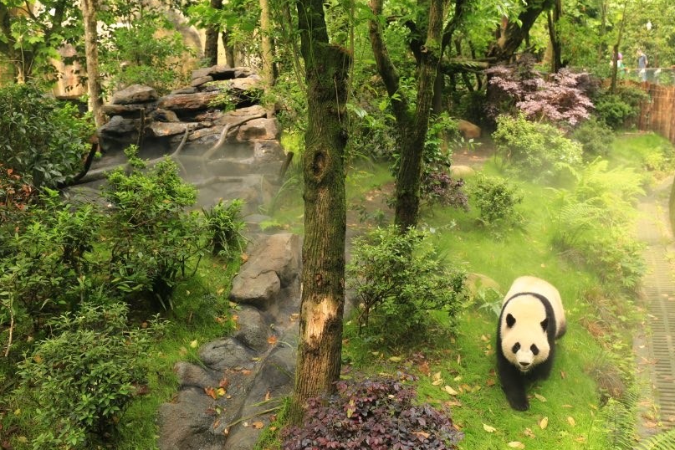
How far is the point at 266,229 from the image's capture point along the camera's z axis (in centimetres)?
876

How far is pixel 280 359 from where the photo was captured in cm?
581

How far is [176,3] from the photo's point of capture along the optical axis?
16.4m

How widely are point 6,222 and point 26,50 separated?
10.6 meters

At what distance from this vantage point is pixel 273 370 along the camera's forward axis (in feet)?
18.5

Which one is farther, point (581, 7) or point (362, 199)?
point (581, 7)

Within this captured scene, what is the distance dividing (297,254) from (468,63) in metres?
9.04

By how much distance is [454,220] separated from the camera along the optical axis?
9.91 metres

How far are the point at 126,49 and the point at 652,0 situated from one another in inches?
681

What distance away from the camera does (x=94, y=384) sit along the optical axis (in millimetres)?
4172

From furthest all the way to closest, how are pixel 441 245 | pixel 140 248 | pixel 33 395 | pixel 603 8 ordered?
pixel 603 8
pixel 441 245
pixel 140 248
pixel 33 395

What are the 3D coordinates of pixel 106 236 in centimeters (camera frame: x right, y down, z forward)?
(-258, 13, 608)

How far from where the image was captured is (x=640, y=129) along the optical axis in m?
17.8

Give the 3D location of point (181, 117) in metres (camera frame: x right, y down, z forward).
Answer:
(-3.48, -2.40, 12.08)

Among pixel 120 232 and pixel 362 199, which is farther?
pixel 362 199

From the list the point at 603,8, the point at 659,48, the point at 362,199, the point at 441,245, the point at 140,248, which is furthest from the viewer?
the point at 659,48

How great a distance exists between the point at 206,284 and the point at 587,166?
9.54 metres

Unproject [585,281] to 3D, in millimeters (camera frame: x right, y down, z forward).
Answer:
(4008, 910, 8722)

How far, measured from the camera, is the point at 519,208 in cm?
1056

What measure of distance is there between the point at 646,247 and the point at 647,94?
1032cm

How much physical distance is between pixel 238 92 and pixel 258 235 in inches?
166

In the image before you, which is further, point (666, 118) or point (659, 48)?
point (659, 48)

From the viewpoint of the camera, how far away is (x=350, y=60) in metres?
4.65
